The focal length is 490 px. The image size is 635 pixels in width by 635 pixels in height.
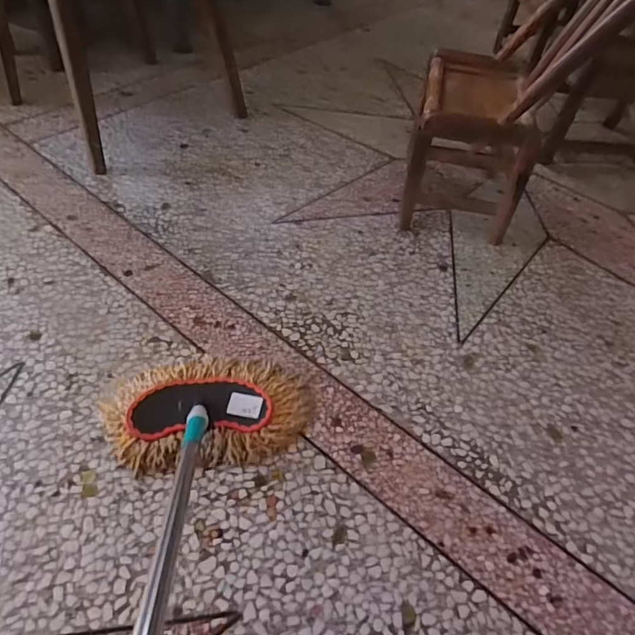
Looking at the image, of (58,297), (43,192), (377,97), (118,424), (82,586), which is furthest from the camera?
(377,97)

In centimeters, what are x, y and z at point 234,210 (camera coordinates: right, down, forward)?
(-22.2, -28.5, 133.6)

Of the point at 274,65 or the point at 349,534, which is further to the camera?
the point at 274,65

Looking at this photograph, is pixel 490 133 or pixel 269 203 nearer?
pixel 490 133

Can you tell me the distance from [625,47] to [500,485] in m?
1.583

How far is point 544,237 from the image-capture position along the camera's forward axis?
4.326 ft

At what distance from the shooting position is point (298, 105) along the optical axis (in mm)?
1817

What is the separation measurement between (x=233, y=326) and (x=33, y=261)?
0.509 meters

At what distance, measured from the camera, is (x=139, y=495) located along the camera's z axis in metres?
0.793

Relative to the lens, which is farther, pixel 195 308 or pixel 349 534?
pixel 195 308

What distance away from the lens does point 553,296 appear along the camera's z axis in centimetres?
116.3

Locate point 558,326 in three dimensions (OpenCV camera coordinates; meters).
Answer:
(0.544, 0.023, 1.102)

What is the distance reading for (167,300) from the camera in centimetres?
109.7

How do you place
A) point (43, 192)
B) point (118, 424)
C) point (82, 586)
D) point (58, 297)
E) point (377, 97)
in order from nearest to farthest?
point (82, 586) < point (118, 424) < point (58, 297) < point (43, 192) < point (377, 97)

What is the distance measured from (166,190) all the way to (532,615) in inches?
50.13

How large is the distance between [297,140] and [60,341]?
0.980 meters

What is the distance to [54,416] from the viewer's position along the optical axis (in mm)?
882

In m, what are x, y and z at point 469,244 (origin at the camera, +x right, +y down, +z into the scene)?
(0.399, -0.188, 1.293)

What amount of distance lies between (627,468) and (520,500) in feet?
0.722

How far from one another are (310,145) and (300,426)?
1.024m

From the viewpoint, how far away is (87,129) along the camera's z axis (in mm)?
1355

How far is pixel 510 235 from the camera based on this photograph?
133.6 centimetres

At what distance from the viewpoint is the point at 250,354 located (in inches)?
39.28
